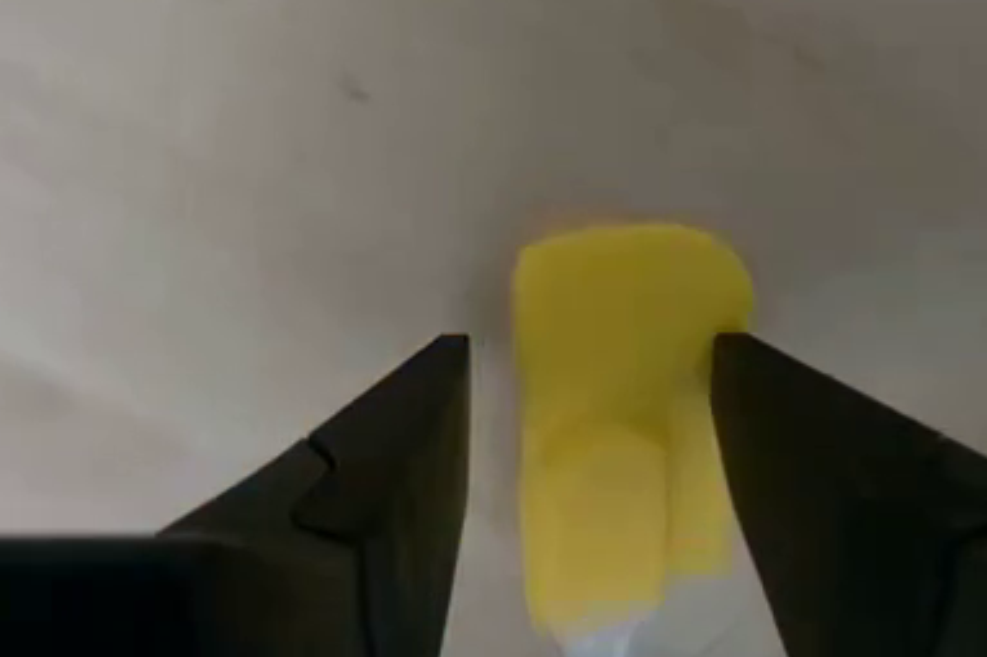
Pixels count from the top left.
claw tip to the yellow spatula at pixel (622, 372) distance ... 5 mm
